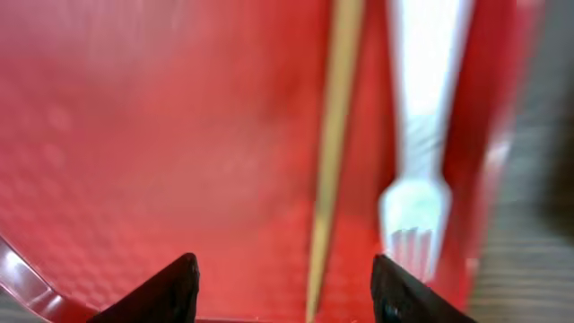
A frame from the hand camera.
**Tell me how far into the scene the chopstick sits, measured from the camera. Use cm. It may not be in the frame, in which case answer "unknown".**
12.6 cm.

**How far off is the fork from whoever took this picture? Use cm. It may not be in the frame, in which case answer "unknown".**
10.9 cm.

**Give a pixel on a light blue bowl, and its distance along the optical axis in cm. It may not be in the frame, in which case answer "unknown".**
unknown

**The spot at pixel 60,307 further away than the spot at pixel 45,247?**
Yes.

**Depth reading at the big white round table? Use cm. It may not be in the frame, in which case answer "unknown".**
unknown

**If I drew a straight line from the spot at pixel 392,181 to the spot at pixel 139,33, how long would it be? Use cm.**
11.7 cm.

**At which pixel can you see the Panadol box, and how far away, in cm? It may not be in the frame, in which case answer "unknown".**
unknown

